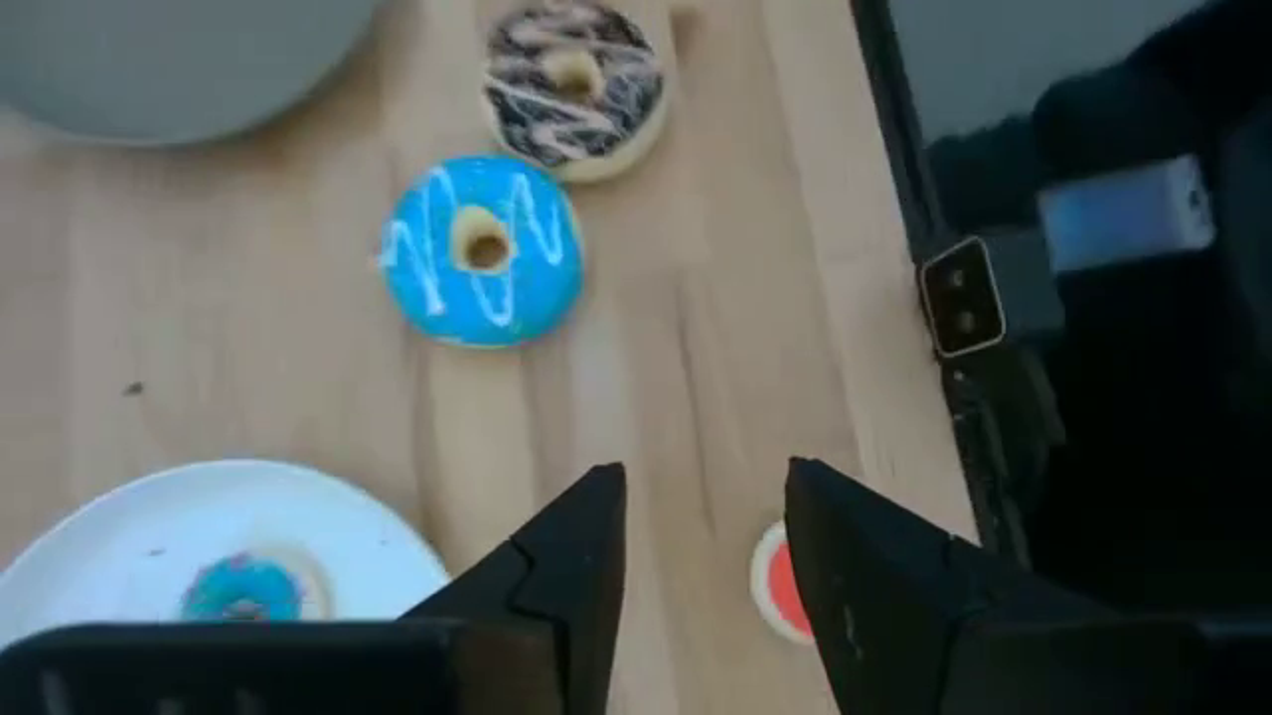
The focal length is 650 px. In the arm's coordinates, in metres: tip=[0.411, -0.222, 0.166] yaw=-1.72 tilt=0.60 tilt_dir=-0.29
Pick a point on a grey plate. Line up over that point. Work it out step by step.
Grey plate: pixel (179, 48)
Going straight down, the gripper lands at: (632, 507)
Offset right in the image ≈ -0.203 m
Offset up in the image ≈ 0.200 m
Image right, in the arm's axes = (cos(yaw), sin(yaw)) = (cos(-1.72), sin(-1.72)) = (-0.149, -0.989)
Image up, in the arm's axes = (-sin(yaw), cos(yaw)) = (0.989, -0.149)
Move = offset right * image right + offset up * image up = -0.203 * (-0.149, -0.989) + 0.200 * (0.989, -0.149) = (0.228, 0.171) m
Goal = tip + move = (0.411, -0.222) + (0.228, 0.171) = (0.639, -0.051) m
Length of the move = sqrt(0.228^2 + 0.171^2) = 0.285 m
Lined up already (within 0.02 m)? 0.285 >= 0.02, so no
